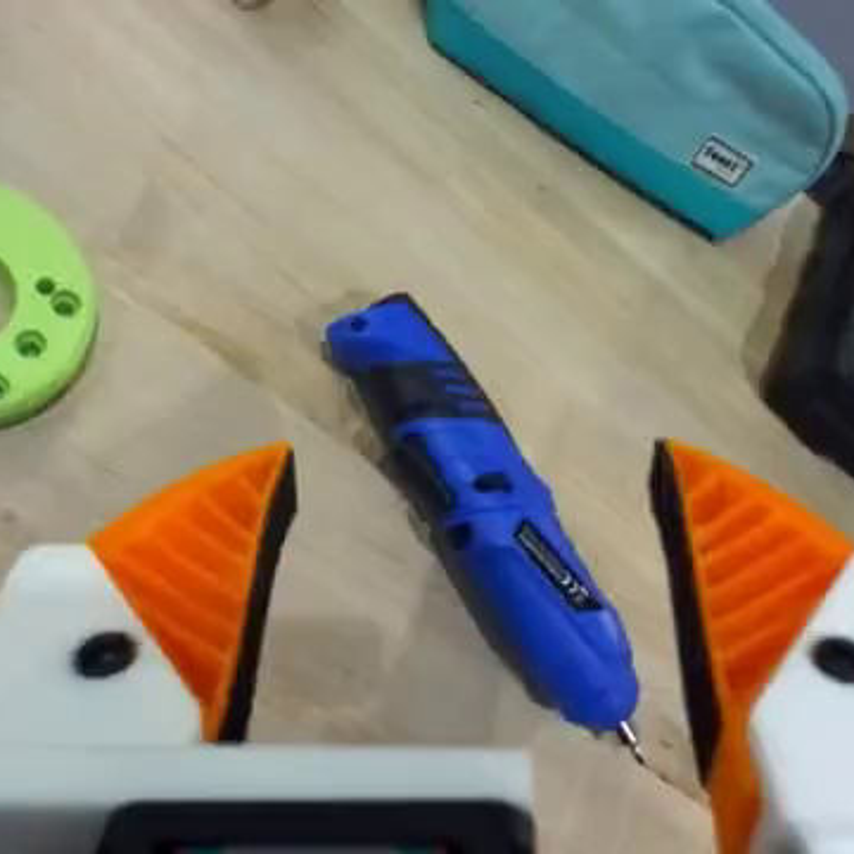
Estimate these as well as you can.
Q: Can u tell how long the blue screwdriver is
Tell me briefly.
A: 0.195 m end to end.
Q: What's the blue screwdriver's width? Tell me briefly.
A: Looks like 0.047 m.
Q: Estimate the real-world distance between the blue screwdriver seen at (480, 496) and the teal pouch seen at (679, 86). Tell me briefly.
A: ~0.235 m
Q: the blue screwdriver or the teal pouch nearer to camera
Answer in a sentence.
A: It looks like the blue screwdriver is nearer.
